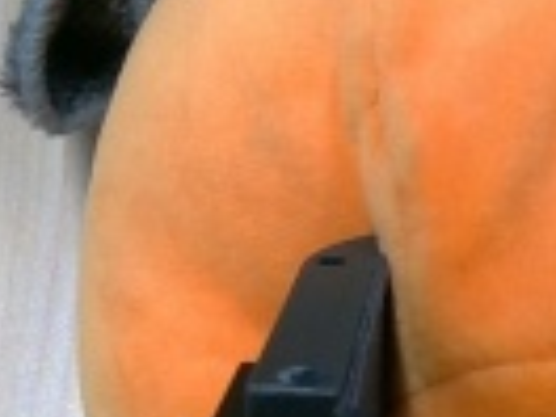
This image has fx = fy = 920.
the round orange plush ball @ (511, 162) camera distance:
3.3 in
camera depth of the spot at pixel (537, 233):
3.2 in
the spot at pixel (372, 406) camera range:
3.1 in
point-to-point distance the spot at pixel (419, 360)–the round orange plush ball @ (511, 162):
0.8 in
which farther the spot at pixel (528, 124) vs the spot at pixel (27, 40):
the spot at pixel (27, 40)
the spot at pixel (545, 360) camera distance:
3.2 in
